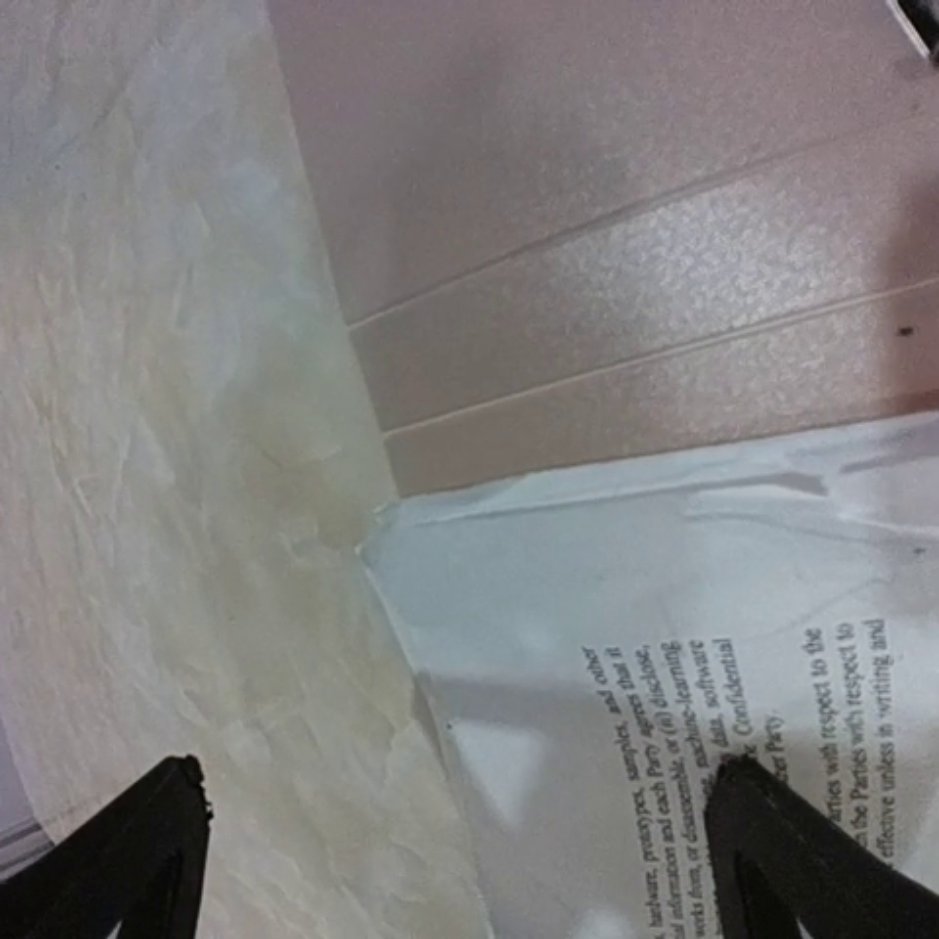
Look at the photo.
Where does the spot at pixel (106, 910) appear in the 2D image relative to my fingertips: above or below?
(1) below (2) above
1
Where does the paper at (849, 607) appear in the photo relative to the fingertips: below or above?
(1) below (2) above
2
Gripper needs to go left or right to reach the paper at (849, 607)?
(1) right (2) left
1
